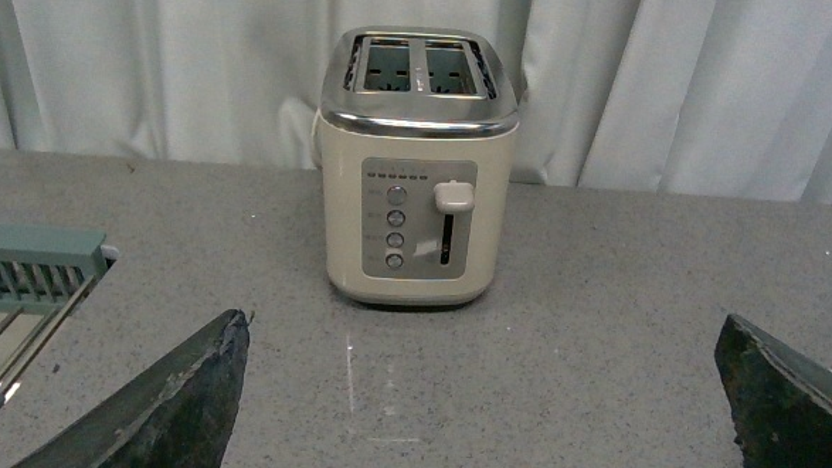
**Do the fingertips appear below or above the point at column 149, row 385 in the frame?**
Above.

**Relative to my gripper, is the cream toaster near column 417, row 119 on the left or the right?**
Left.

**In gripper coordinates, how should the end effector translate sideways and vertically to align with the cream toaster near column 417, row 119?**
Left: 1.5 centimetres; down: 6.7 centimetres.

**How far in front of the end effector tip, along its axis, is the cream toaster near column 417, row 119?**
30.3 centimetres.

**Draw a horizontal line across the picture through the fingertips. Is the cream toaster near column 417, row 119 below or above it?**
Above.

